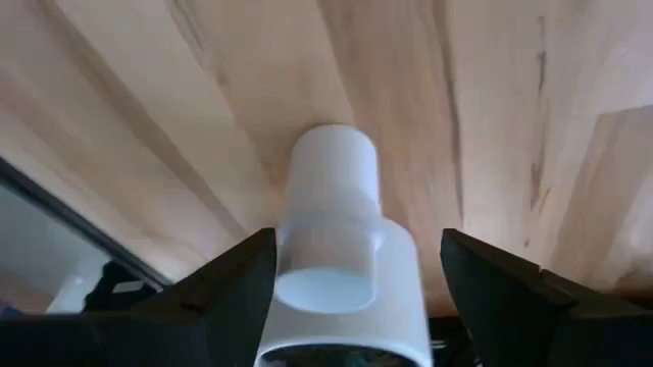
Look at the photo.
From where this photo was taken, how far away is the surface at (515, 191) (meters)? Reply in plain English. -> The camera is separated from the surface at (515, 191) by 0.169 m.
the depth at the surface at (541, 325) (meters)? Reply in plain English. -> Seen from the camera, the surface at (541, 325) lies at a depth of 0.063 m.
i need the depth for the surface at (490, 212)
(Unit: meters) Reply in plain English. -> The depth of the surface at (490, 212) is 0.182 m.
For the log: distance between the surface at (490, 212) and the surface at (515, 191) (meters)? Reply in plain English. -> In the real scene, the surface at (490, 212) and the surface at (515, 191) are separated by 0.019 m, point to point.
how far away is the surface at (427, 104) from the camera in this shot
(Unit: meters) Reply in plain English. -> From the lens, the surface at (427, 104) is about 0.134 m away.
